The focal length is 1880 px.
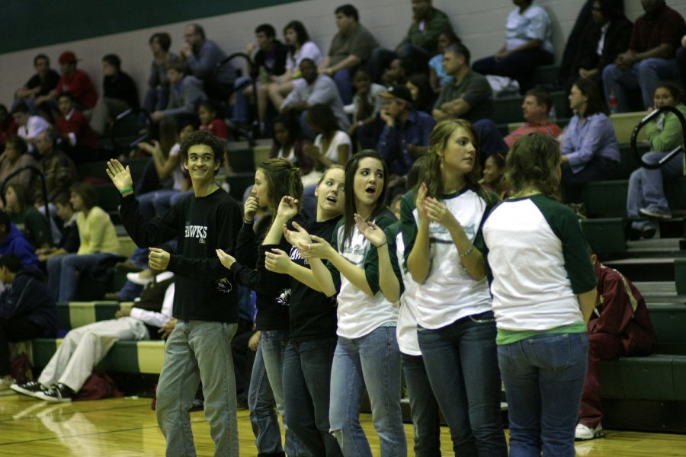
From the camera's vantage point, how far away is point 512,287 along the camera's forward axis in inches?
226

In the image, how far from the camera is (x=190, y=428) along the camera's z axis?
26.0 feet

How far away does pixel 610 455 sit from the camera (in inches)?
345

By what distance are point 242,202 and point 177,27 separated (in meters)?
6.81

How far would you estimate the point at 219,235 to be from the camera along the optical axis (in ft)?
26.1

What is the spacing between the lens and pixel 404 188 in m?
13.9

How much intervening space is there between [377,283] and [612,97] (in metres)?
9.12

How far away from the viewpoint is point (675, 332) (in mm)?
10443

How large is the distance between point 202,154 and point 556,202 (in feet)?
8.54

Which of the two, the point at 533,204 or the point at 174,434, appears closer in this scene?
the point at 533,204

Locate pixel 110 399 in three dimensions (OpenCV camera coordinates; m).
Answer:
(-1.73, 1.27, 14.00)

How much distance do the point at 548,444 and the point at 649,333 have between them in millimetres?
4500

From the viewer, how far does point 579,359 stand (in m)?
5.61

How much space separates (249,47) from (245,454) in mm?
12356

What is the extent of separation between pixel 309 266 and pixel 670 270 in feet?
15.8

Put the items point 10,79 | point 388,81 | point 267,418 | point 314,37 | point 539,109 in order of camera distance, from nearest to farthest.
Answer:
point 267,418
point 539,109
point 388,81
point 314,37
point 10,79

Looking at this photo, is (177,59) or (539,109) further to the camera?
(177,59)

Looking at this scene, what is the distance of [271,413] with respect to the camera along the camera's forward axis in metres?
8.65

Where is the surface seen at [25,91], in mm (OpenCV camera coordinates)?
(-4239, -1827, 25087)

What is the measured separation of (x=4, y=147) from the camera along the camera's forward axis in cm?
2384

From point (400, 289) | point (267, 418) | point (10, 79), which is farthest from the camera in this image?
point (10, 79)

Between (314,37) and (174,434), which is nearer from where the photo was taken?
(174,434)

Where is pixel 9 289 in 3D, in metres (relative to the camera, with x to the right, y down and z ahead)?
(-2.70, 0.50, 15.19)
